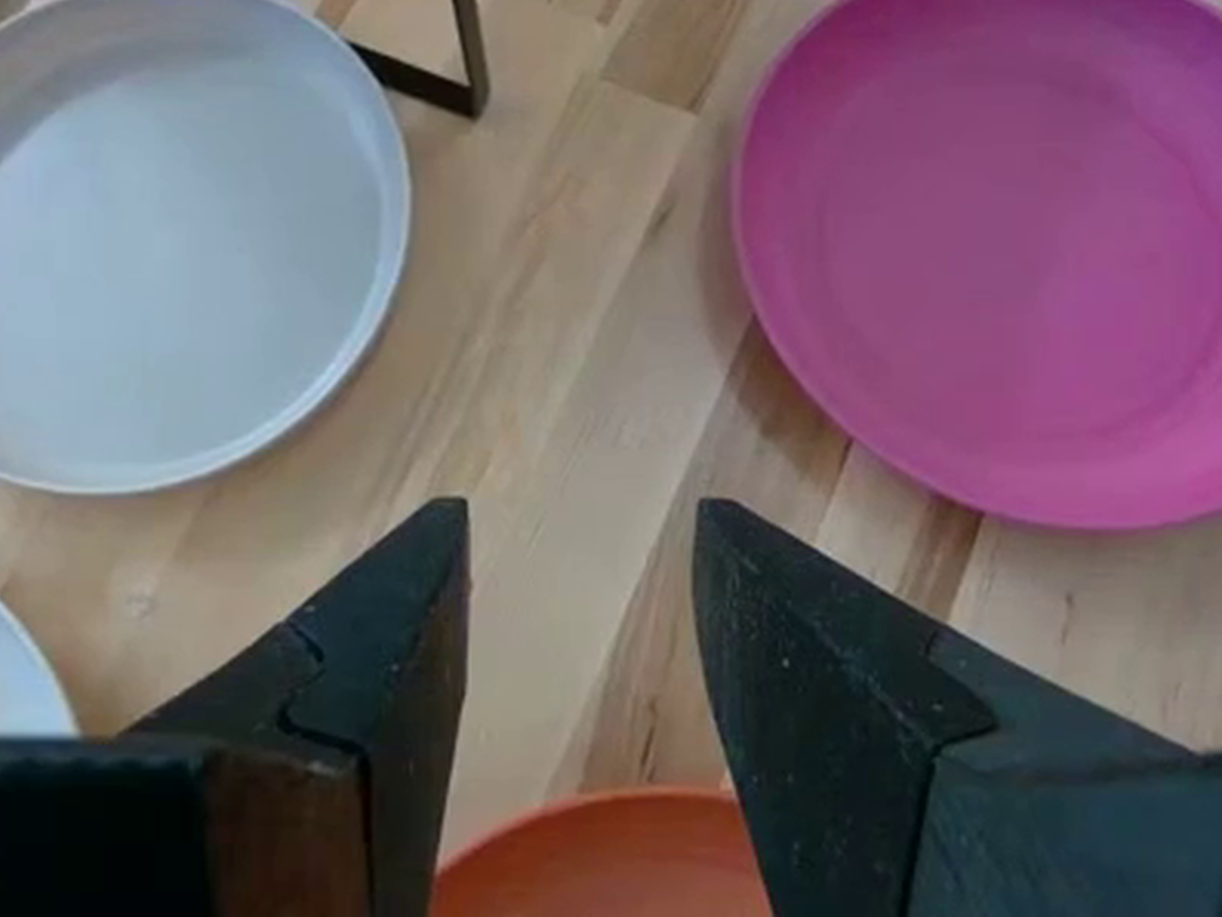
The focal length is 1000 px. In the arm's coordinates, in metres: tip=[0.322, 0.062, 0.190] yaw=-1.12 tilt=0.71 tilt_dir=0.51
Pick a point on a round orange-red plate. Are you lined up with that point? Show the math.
Round orange-red plate: at (632, 853)
Spot straight below the gripper: (579, 672)
Gap right in the image ~ 0.013 m
Gap up in the image ~ -0.049 m
Image right, in the arm's axes = (cos(yaw), sin(yaw)) = (cos(-1.12), sin(-1.12)) = (0.436, -0.900)
Image up, in the arm's axes = (-sin(yaw), cos(yaw)) = (0.900, 0.436)
Move = gap right * image right + gap up * image up = 0.013 * (0.436, -0.900) + (-0.049) * (0.900, 0.436) = (-0.038, -0.033) m
New position = tip + move = (0.322, 0.062) + (-0.038, -0.033) = (0.284, 0.029) m
Distance to move = sqrt((-0.038)**2 + (-0.033)**2) = 0.050 m
Lined up (within 0.02 m)? 0.050 >= 0.02, so no
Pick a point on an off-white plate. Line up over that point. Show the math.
Off-white plate: at (133, 223)
Spot straight below the gripper: (579, 672)
Gap right in the image ~ -0.151 m
Gap up in the image ~ 0.151 m
Image right, in the arm's axes = (cos(yaw), sin(yaw)) = (cos(-1.12), sin(-1.12)) = (0.436, -0.900)
Image up, in the arm's axes = (-sin(yaw), cos(yaw)) = (0.900, 0.436)
Move = gap right * image right + gap up * image up = -0.151 * (0.436, -0.900) + 0.151 * (0.900, 0.436) = (0.070, 0.202) m
New position = tip + move = (0.322, 0.062) + (0.070, 0.202) = (0.392, 0.264) m
Distance to move = sqrt(0.070**2 + 0.202**2) = 0.214 m
Lined up before moving (within 0.02 m)? 0.214 >= 0.02, so no
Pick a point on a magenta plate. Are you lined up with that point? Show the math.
Magenta plate: at (1057, 213)
Spot straight below the gripper: (579, 672)
Gap right in the image ~ 0.165 m
Gap up in the image ~ 0.145 m
Image right, in the arm's axes = (cos(yaw), sin(yaw)) = (cos(-1.12), sin(-1.12)) = (0.436, -0.900)
Image up, in the arm's axes = (-sin(yaw), cos(yaw)) = (0.900, 0.436)
Move = gap right * image right + gap up * image up = 0.165 * (0.436, -0.900) + 0.145 * (0.900, 0.436) = (0.202, -0.085) m
New position = tip + move = (0.322, 0.062) + (0.202, -0.085) = (0.524, -0.023) m
Distance to move = sqrt(0.202**2 + (-0.085)**2) = 0.219 m
Lined up (within 0.02 m)? 0.219 >= 0.02, so no
